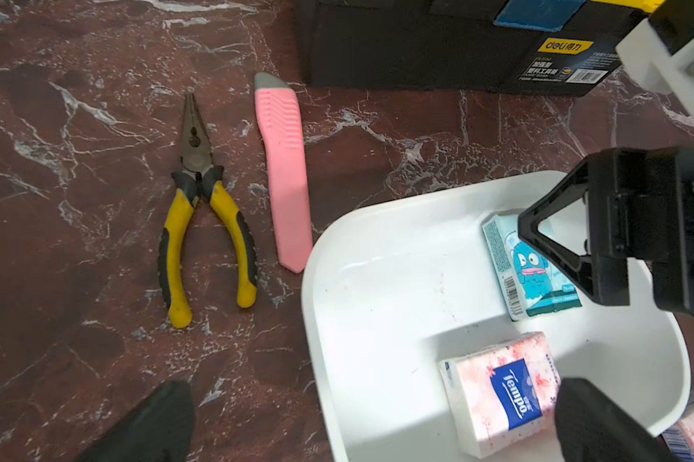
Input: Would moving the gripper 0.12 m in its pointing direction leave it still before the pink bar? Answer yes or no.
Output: Yes
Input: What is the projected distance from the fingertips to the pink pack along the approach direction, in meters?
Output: About 0.098 m
